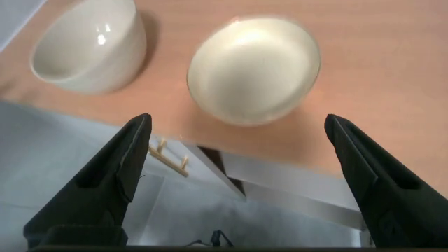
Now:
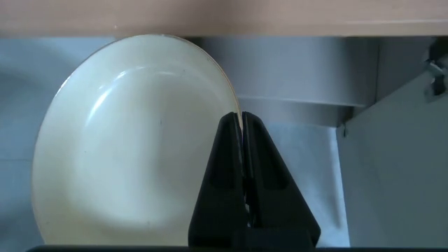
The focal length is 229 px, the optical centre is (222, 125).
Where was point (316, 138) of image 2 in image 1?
[337, 238]
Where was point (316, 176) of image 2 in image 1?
out of view
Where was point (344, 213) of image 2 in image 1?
out of view
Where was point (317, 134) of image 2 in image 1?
[338, 233]
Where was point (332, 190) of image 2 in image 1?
out of view
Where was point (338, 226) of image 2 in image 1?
out of view
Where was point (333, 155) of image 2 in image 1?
out of view
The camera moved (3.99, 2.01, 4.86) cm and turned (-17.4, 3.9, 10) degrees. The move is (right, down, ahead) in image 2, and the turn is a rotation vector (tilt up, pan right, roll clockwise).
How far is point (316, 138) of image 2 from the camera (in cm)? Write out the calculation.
In image 1: (337, 238)
Lens distortion: small
With the camera's turn undone = (337, 238) rotated by (17.4, -3.9, -10) degrees = (320, 142)
Disparity in x = 320 - 316 = 4 px, too small to triangulate
Depth by eye ≈ 92.1 cm
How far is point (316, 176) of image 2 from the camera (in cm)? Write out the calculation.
In image 1: out of view, so can't triangulate
Depth by eye ≈ 89.0 cm
